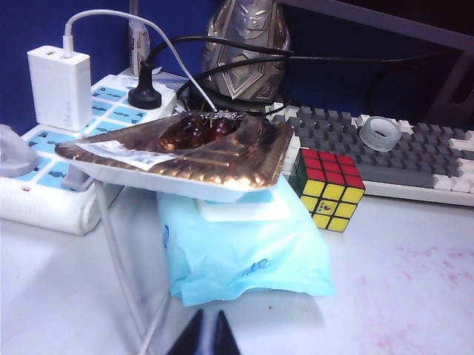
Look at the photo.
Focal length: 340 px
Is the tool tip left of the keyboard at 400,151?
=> Yes
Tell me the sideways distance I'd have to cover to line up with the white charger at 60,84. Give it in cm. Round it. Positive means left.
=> 16
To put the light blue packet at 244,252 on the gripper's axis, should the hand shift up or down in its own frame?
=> down
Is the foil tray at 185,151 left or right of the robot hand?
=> left
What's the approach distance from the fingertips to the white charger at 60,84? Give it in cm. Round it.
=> 24
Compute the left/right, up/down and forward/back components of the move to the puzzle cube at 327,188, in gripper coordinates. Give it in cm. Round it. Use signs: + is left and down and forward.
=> -9, 8, 20
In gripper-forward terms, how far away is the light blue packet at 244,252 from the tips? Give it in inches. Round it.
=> 4
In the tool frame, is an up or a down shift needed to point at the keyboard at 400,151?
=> down
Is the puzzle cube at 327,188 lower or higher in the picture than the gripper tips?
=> Higher
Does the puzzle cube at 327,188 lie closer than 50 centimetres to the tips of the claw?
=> Yes
